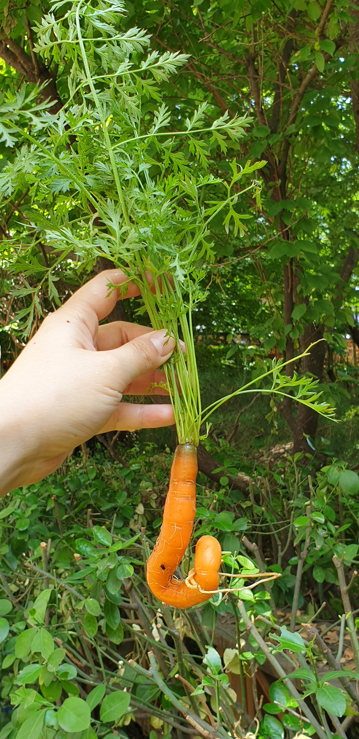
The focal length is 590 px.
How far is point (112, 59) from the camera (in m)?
0.370
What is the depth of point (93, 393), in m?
0.364
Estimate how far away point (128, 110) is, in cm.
38.3
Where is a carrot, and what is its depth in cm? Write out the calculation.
Position in the image: (181, 539)
Edges: (182, 445), (182, 607)
Span in pixels = 607 − 445 = 162 px
Actual span ≈ 11.0 cm
Depth = focal length × actual span / span in pixels = 590 × 11.0 / 162 = 40.1 cm
